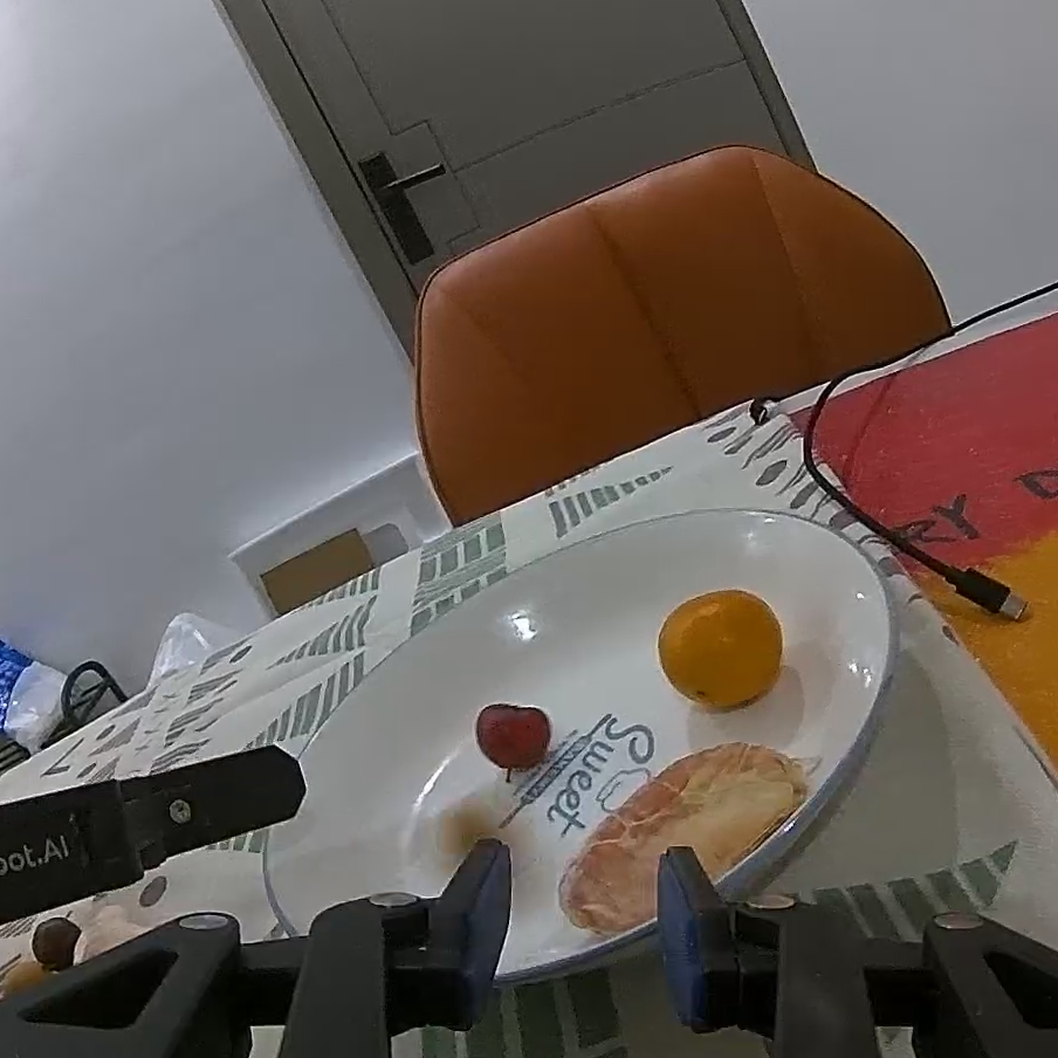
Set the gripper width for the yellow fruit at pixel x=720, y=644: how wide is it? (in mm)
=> approx. 37 millimeters
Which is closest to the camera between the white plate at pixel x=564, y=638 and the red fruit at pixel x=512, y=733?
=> the red fruit
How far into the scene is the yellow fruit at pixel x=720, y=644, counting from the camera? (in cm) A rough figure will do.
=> approx. 25 centimeters
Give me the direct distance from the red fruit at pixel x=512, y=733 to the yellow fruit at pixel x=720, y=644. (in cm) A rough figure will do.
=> approx. 7 centimeters
